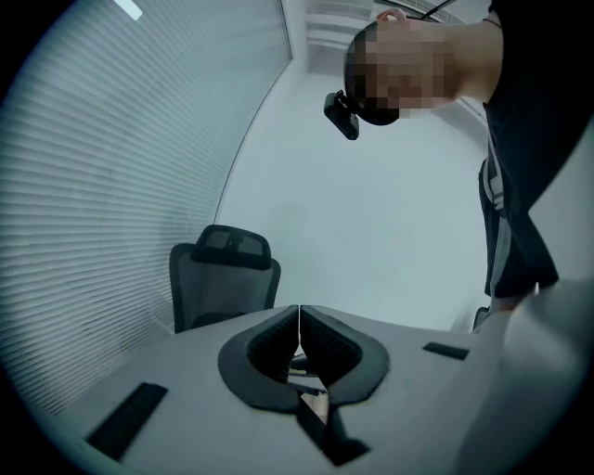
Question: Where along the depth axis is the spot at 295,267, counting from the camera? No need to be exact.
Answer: 93 cm

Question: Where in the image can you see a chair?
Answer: 224,278

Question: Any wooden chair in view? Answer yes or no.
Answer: no

